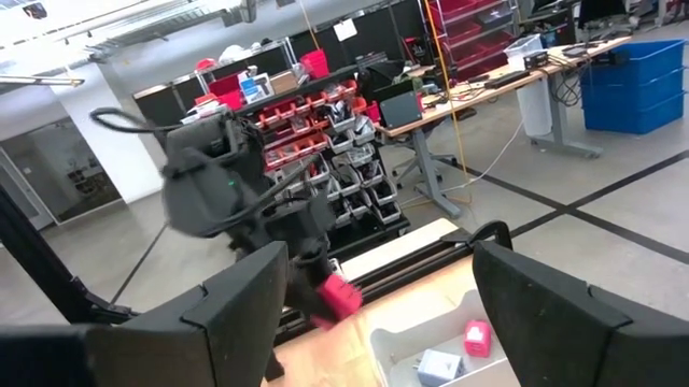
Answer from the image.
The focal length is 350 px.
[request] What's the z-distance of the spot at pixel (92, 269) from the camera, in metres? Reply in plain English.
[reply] The distance between the lens and the spot at pixel (92, 269) is 3.914 metres.
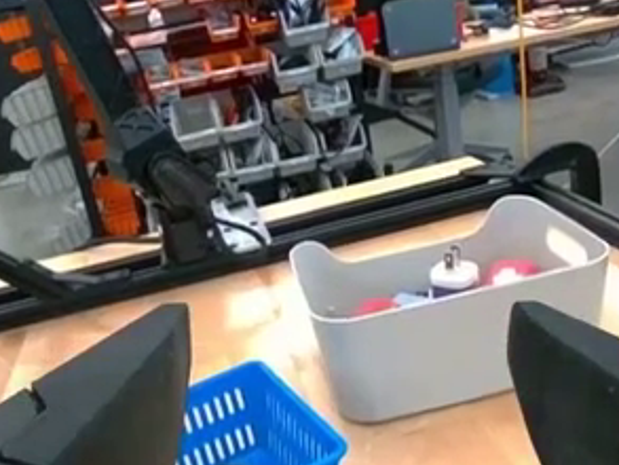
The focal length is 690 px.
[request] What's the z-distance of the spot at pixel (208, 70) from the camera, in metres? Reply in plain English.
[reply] The distance between the lens and the spot at pixel (208, 70) is 2.241 metres.
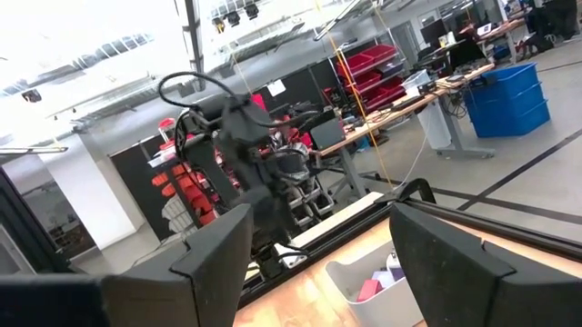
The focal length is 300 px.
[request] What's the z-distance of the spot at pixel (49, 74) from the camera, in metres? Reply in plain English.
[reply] The distance between the lens and the spot at pixel (49, 74) is 3.380 metres.
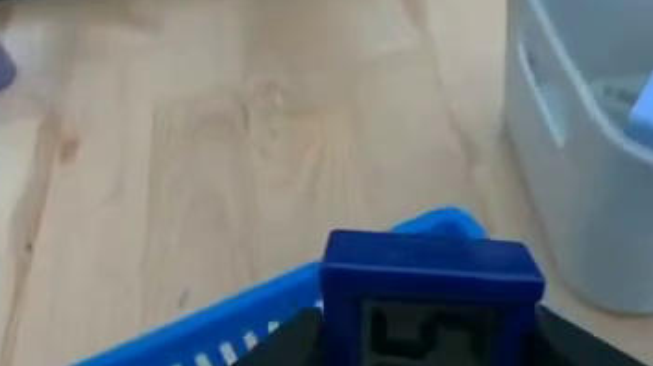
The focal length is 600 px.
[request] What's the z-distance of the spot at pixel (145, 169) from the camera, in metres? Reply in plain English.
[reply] The distance between the lens and the spot at pixel (145, 169) is 0.280 metres.
